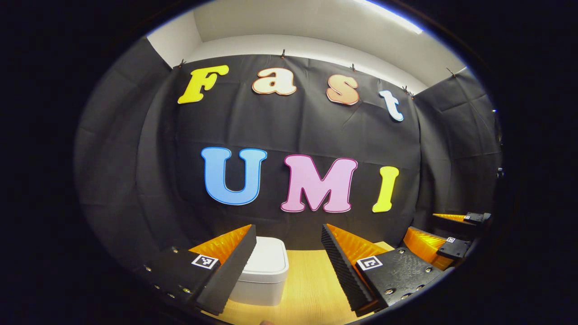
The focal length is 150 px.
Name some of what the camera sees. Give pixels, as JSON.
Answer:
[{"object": "white garbage bin", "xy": [264, 276]}, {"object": "wooden worktop", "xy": [306, 289]}]

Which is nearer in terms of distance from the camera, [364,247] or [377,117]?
[364,247]

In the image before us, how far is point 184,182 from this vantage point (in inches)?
25.37

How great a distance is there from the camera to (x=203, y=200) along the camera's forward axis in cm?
65.2

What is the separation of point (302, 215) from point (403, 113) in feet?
3.29

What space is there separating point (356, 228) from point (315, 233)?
23.9 centimetres

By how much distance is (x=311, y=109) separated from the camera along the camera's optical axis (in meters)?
0.67

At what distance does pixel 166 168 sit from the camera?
24.98 inches

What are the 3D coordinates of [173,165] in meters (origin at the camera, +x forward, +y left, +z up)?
(0.639, 0.668, 0.009)

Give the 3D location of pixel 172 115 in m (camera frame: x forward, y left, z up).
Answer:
(0.634, 0.737, 0.370)

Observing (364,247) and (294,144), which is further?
(294,144)

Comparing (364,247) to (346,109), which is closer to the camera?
(364,247)

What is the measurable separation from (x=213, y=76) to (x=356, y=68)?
3.178ft

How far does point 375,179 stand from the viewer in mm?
682

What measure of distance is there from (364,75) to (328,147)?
0.69 m

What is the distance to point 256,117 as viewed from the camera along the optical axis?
660 millimetres

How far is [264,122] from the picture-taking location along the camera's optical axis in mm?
662

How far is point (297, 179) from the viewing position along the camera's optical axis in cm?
66.7
